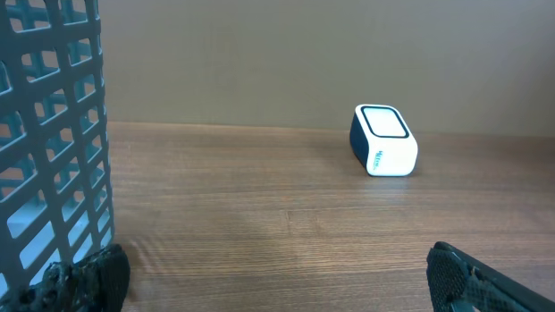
Estimate the camera's range to the point at column 170, row 103. (in cm)
59.3 centimetres
Range to the point at column 452, row 65 (cm)?
61.4 centimetres
The point at column 460, row 129 vs the point at column 346, row 61: is the first one farther from the camera? Write 1 for yes and 0 for no.
1
Need depth of the point at column 229, row 292 from the camera. (in cm)
27.5 centimetres
depth of the point at column 406, row 112
(in cm)
66.1 centimetres
What is the Euclidean distance between the point at column 452, row 65 and the point at column 460, row 129 (cm)?
17.0 centimetres
Distance of the point at column 201, row 106 from the lens (cm)?
60.4 centimetres
how far is the point at column 170, row 103 from the point at column 346, row 61 in real life
(in cm)
36.9 centimetres
